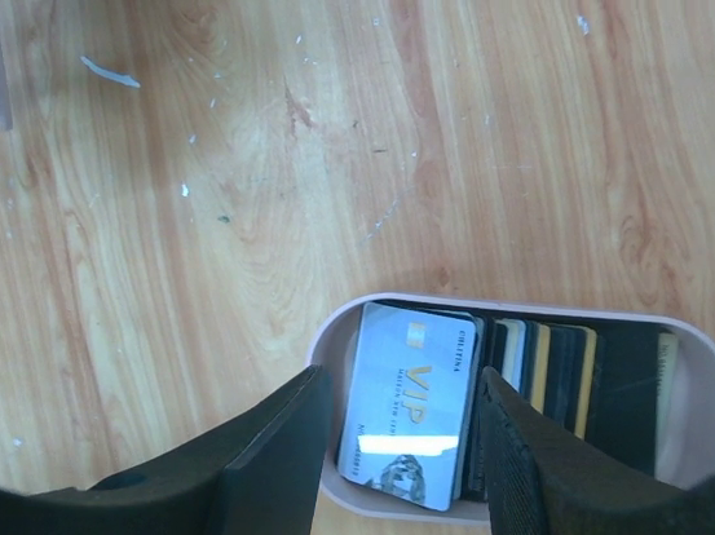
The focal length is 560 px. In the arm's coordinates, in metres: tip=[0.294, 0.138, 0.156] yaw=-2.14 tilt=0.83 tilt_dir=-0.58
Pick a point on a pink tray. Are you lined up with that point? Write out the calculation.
Pink tray: pixel (711, 389)
Spot straight below the gripper: (405, 343)
Offset right in the image ≈ 0.140 m
Offset up in the image ≈ -0.021 m
Image right, in the arm's axes = (cos(yaw), sin(yaw)) = (cos(-2.14), sin(-2.14)) = (-0.539, -0.842)
Image up, in the arm's axes = (-sin(yaw), cos(yaw)) = (0.842, -0.539)
Move = offset right * image right + offset up * image up = 0.140 * (-0.539, -0.842) + (-0.021) * (0.842, -0.539) = (-0.093, -0.107) m
New position = tip + move = (0.294, 0.138) + (-0.093, -0.107) = (0.201, 0.031) m
Length of the move = sqrt((-0.093)^2 + (-0.107)^2) = 0.142 m
Lined up (within 0.02 m)? 0.142 >= 0.02, so no
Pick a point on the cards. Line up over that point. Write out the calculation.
Cards: pixel (411, 389)
Spot straight below the gripper: (405, 343)
Offset right in the image ≈ 0.003 m
Offset up in the image ≈ -0.021 m
Image right, in the arm's axes = (cos(yaw), sin(yaw)) = (cos(-2.14), sin(-2.14)) = (-0.539, -0.842)
Image up, in the arm's axes = (-sin(yaw), cos(yaw)) = (0.842, -0.539)
Move = offset right * image right + offset up * image up = 0.003 * (-0.539, -0.842) + (-0.021) * (0.842, -0.539) = (-0.019, 0.009) m
New position = tip + move = (0.294, 0.138) + (-0.019, 0.009) = (0.275, 0.147) m
Length of the move = sqrt((-0.019)^2 + 0.009^2) = 0.021 m
Lined up before the move (within 0.02 m)? 0.021 >= 0.02, so no
